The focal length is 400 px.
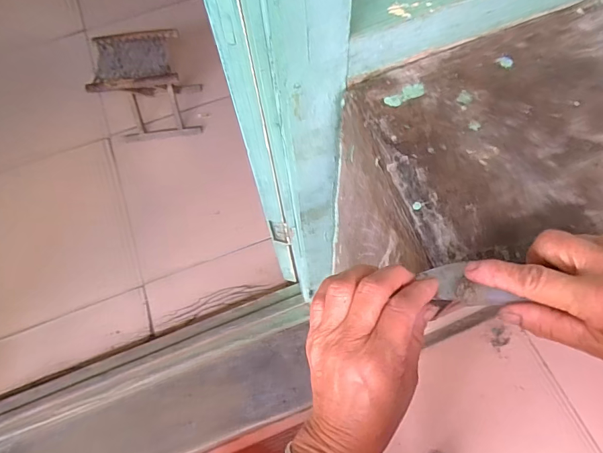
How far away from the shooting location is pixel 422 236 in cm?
31.4

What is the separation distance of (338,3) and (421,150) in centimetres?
13.2

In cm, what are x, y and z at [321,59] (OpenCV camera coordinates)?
(1.7, -14.1, 34.1)

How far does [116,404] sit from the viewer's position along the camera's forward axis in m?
1.066

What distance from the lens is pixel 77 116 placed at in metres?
1.447

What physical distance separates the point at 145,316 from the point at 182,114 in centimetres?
68.9

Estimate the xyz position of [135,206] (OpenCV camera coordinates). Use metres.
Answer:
(-0.535, -0.064, 1.299)

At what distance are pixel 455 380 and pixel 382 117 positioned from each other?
38.38 inches

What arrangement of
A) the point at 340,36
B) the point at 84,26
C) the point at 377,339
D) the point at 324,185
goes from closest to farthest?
the point at 377,339 < the point at 340,36 < the point at 324,185 < the point at 84,26

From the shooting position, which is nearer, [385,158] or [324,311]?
[324,311]

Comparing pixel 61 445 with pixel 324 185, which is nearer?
pixel 324 185

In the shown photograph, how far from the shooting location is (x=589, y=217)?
0.314 meters

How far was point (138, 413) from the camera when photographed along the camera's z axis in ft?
3.565

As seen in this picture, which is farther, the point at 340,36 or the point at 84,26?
the point at 84,26

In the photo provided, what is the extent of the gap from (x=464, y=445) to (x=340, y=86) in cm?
106.6

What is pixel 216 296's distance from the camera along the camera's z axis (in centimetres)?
118.5

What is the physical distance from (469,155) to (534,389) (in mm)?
1060

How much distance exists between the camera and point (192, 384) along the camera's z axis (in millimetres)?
1071

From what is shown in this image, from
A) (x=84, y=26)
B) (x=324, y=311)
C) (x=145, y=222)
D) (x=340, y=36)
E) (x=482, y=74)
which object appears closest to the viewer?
(x=324, y=311)

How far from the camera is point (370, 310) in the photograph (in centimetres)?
25.6

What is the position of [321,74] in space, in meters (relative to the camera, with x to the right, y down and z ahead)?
(0.017, -0.134, 0.356)

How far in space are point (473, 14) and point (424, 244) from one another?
0.226m

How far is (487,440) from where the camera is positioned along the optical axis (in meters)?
1.064
